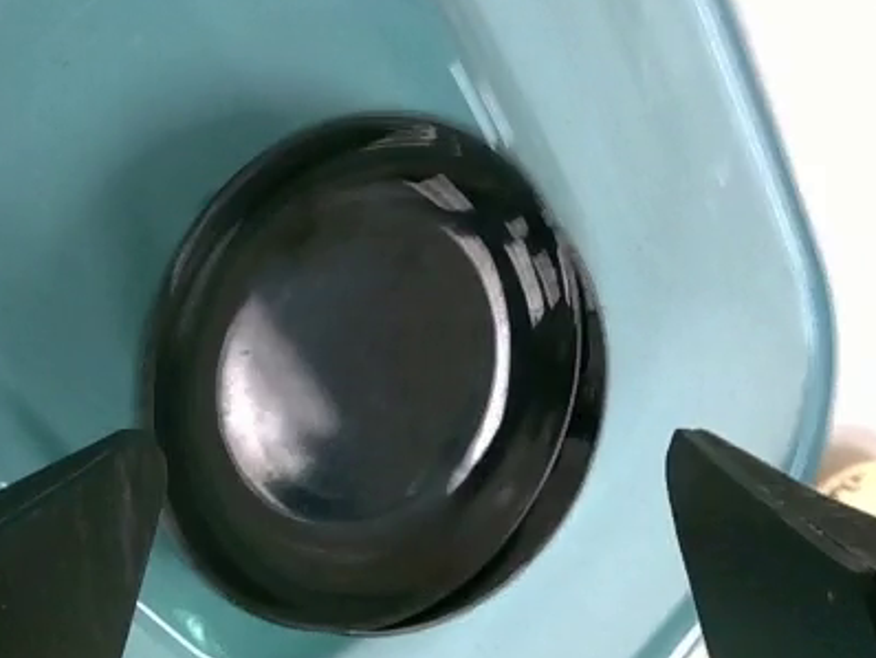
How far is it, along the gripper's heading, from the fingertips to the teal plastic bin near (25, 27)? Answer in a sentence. The axial distance from the jaws to the teal plastic bin near (25, 27) is 123 millimeters.
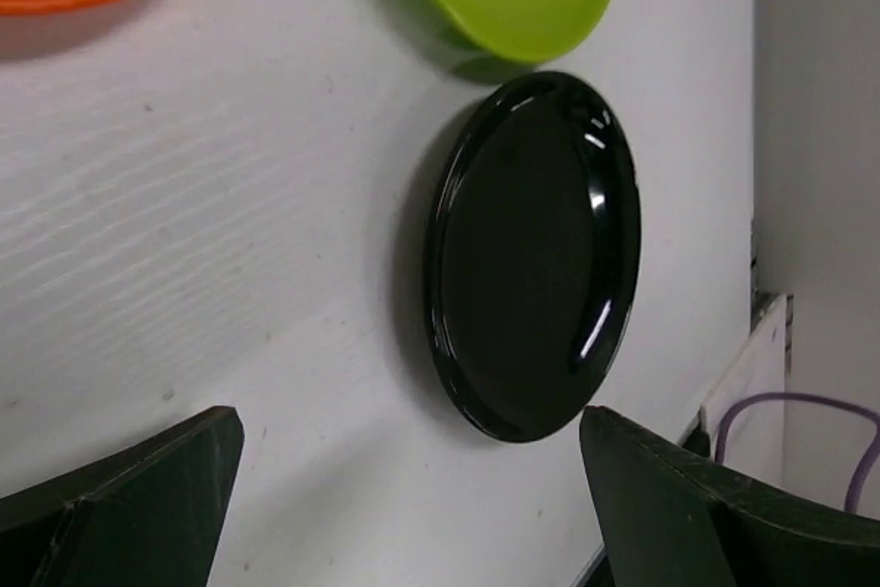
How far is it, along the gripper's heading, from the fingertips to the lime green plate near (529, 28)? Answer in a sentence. The axial distance from the jaws to the lime green plate near (529, 28) is 142 millimeters.
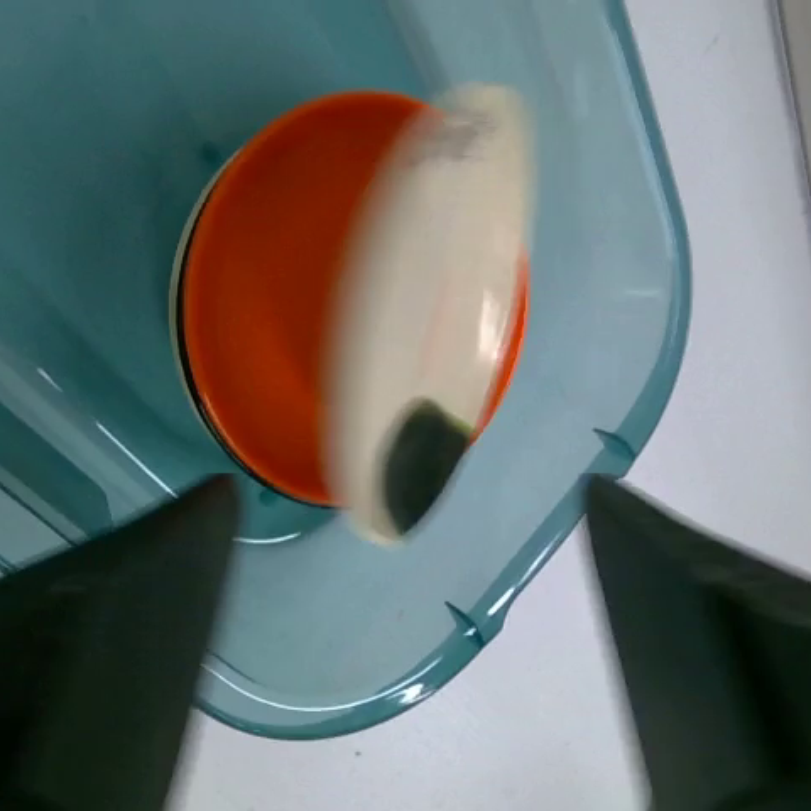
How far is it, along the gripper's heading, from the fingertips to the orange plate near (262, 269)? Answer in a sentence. The axial distance from the jaws to the orange plate near (262, 269) is 82 millimeters.
